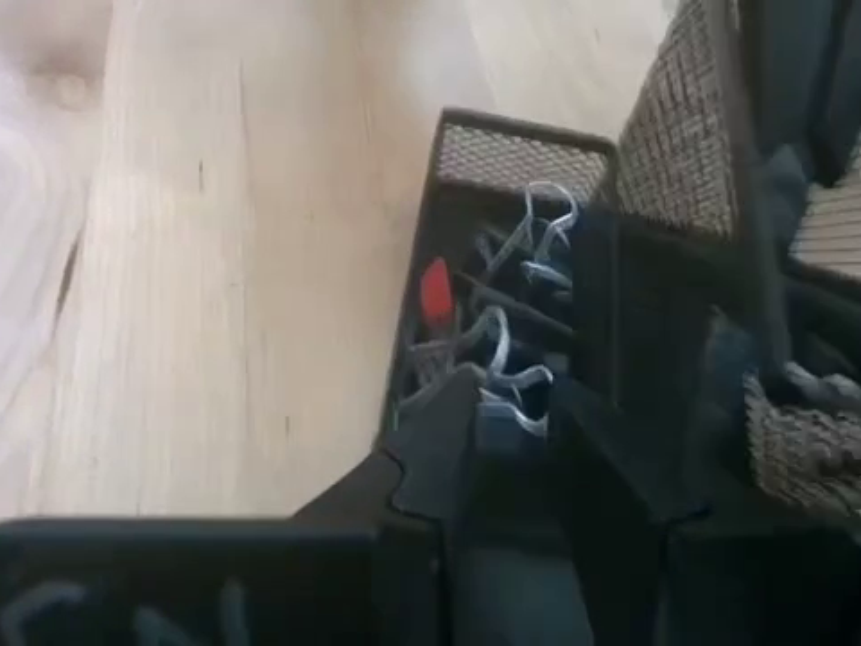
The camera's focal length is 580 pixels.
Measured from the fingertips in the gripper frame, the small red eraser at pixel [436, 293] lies 1.6cm to the left, 0.4cm up and 6.7cm forward.
